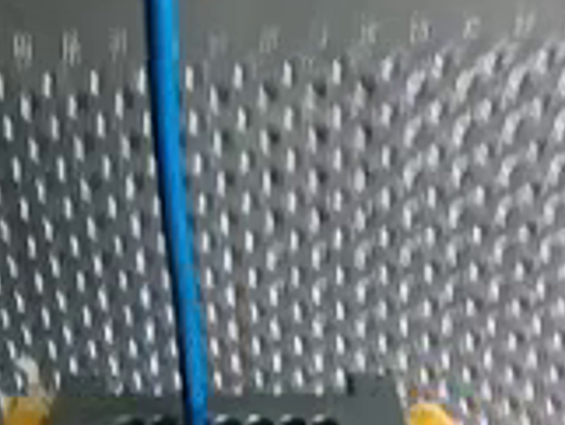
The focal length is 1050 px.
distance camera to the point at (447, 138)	44.8 cm
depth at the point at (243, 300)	49.0 cm
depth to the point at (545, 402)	51.8 cm
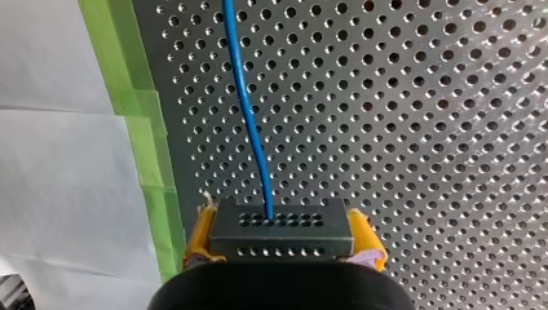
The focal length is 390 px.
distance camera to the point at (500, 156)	33.8 cm
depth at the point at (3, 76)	39.7 cm
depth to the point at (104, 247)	50.1 cm
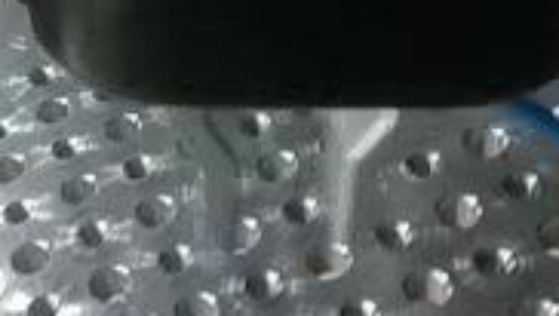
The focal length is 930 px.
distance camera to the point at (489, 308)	17.6 cm
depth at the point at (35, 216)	20.4 cm
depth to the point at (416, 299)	17.9 cm
